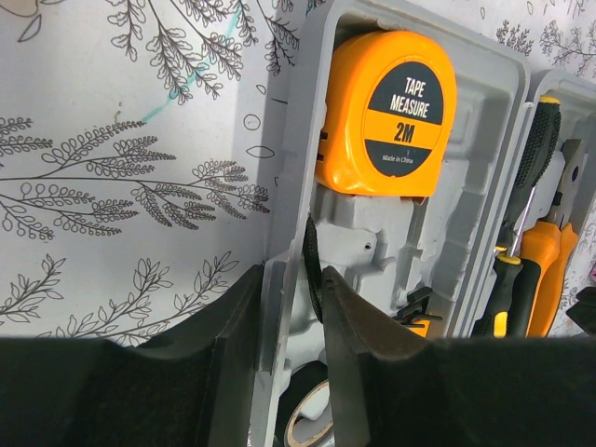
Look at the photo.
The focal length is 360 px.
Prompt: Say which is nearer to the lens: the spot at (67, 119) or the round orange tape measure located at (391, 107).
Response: spot at (67, 119)

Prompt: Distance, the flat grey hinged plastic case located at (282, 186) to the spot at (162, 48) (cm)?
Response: 5.7

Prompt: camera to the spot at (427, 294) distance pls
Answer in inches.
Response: 7.9

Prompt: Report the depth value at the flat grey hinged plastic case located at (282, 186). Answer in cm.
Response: 13.2

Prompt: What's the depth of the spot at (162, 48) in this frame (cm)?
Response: 10.5

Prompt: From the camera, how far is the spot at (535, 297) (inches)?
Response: 9.4

